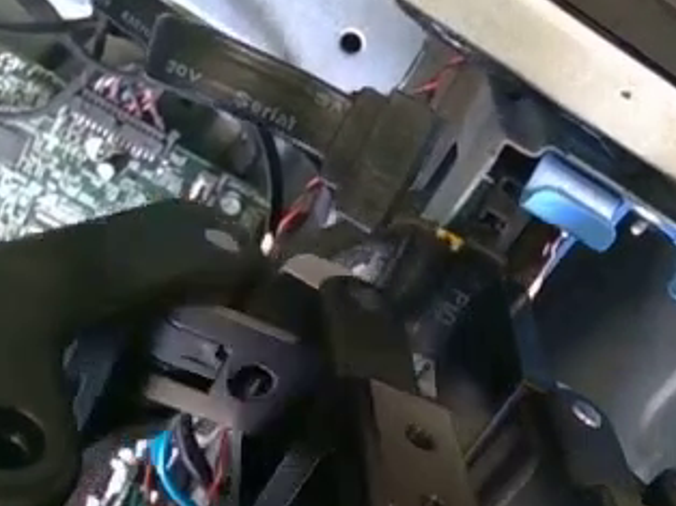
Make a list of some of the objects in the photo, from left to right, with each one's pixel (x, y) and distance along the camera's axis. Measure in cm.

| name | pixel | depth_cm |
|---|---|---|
| colored wire bundle | [138, 100] | 26.9 |
| black cable | [270, 156] | 28.2 |
| blue plastic latch | [556, 194] | 13.7 |

